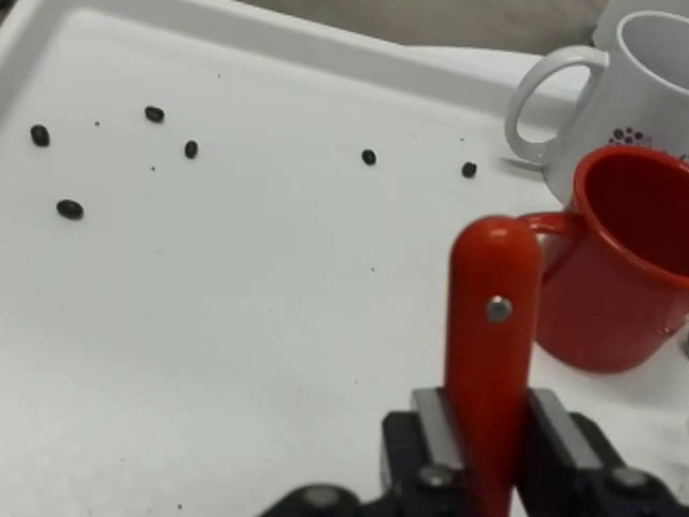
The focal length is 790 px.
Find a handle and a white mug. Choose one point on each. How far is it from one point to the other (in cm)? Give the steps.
Handle: pixel (576, 55), depth ≈ 42.3 cm
White mug: pixel (676, 63), depth ≈ 44.1 cm
Gap across the image ≈ 6.1 cm
Depth gap = 44.1 - 42.3 = 1.8 cm
Distance = sqrt(gap across the image^2 + depth gap^2) = sqrt(6.1^2 + 1.8^2) = 6.4 cm
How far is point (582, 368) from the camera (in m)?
0.399
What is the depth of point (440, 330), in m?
0.395
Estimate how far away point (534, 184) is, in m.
0.480
